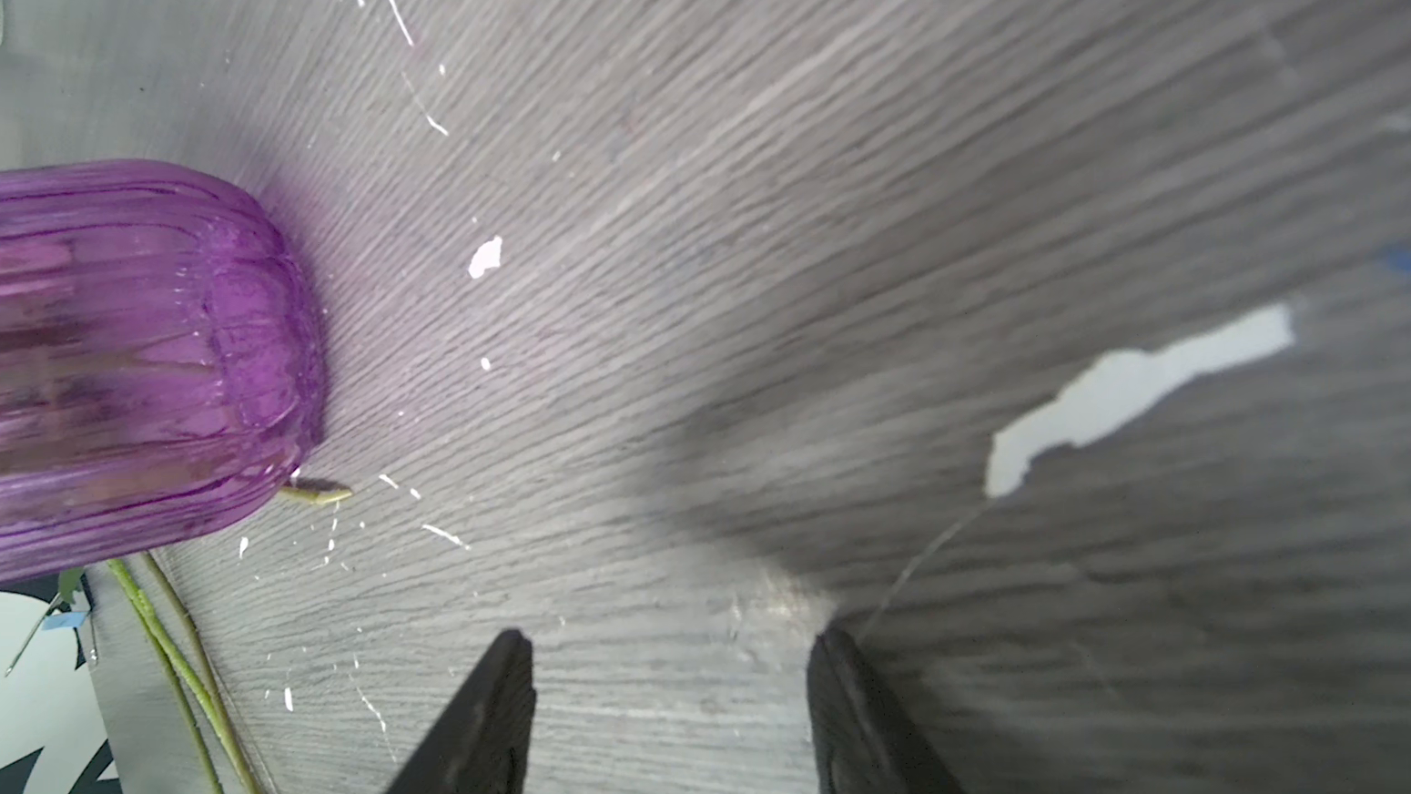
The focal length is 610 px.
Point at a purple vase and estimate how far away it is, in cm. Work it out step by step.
Location: (86, 374)
Opposite edges: (50, 168), (88, 562)
Apparent span = √((88 − 50)² + (562 − 168)²) = 396 px
Actual span ≈ 9.1 cm
Distance = focal length × actual span / apparent span = 610 × 9.1 / 396 = 14.0 cm
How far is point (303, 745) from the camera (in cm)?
24.8
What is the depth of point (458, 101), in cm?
12.9
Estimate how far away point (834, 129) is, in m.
0.08
